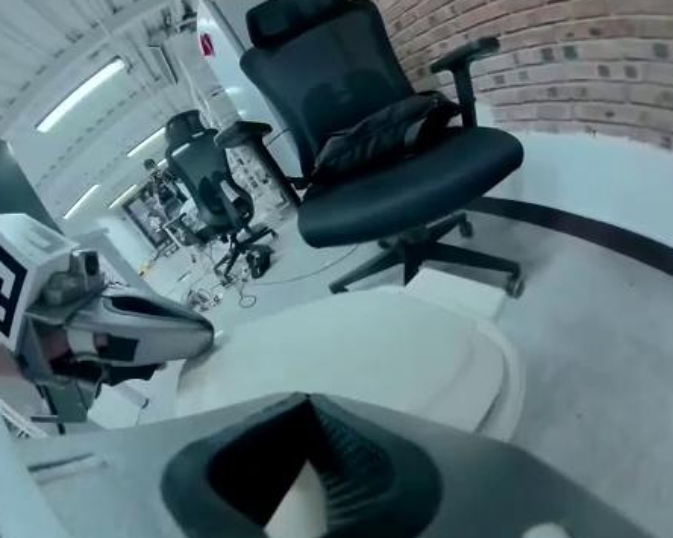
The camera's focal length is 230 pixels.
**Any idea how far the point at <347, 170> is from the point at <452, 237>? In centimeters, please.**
61.4 centimeters

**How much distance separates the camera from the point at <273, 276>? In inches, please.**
54.4 inches

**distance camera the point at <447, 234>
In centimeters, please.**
98.7 centimeters

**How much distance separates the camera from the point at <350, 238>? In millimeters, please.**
444 millimeters

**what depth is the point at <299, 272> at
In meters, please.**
1.289 meters

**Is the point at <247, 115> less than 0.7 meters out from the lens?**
no

